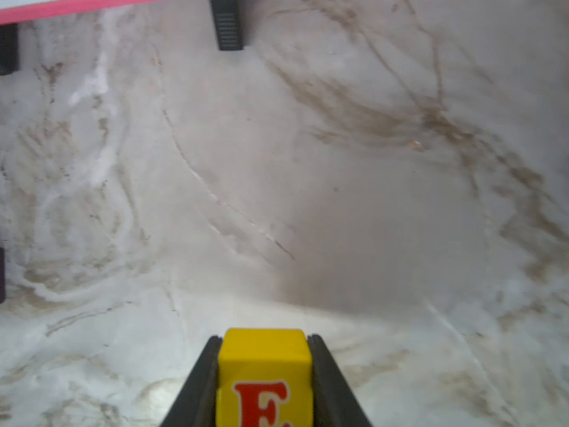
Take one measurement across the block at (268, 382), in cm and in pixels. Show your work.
Physical size ≈ 2.7 cm
Edges: (218, 382), (311, 382)
Size in pixels = 311 − 218 = 93 px
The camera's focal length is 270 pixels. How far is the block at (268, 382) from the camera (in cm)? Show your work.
Distance = focal length × physical size / size in pixels = 270 × 2.7 / 93 = 7.8 cm
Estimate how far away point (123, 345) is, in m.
0.142
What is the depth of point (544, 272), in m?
0.116
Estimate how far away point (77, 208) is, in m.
0.150
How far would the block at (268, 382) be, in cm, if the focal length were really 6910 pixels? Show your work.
Distance = focal length × physical size / size in pixels = 6910 × 2.7 / 93 = 200.6 cm
